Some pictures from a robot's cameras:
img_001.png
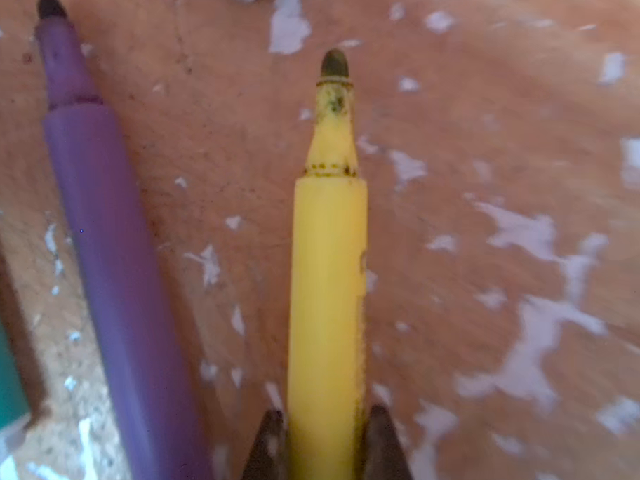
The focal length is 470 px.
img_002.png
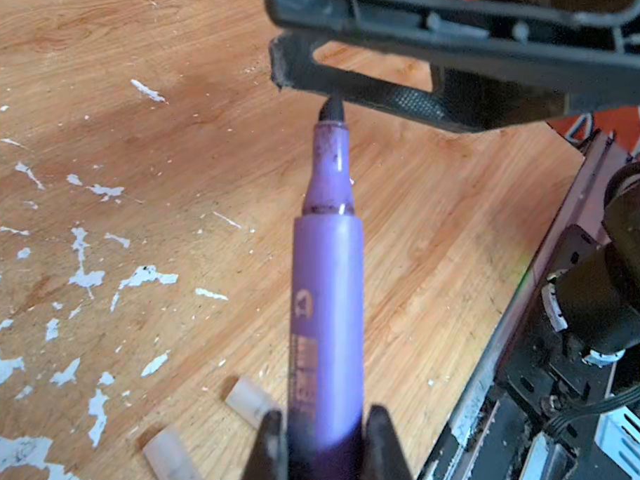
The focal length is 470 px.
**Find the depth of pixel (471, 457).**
30.7 cm

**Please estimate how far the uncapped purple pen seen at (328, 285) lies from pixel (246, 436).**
19.6 cm

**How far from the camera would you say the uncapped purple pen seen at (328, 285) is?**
8.5 cm

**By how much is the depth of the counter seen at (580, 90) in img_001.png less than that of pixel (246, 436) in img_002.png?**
14.1 cm

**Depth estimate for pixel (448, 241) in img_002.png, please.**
38.4 cm

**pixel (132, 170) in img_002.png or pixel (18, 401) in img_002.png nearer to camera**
pixel (18, 401) in img_002.png

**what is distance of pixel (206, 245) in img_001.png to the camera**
11.1 cm

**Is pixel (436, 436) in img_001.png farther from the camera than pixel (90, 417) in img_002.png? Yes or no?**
no

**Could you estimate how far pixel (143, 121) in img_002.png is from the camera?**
32.7 cm

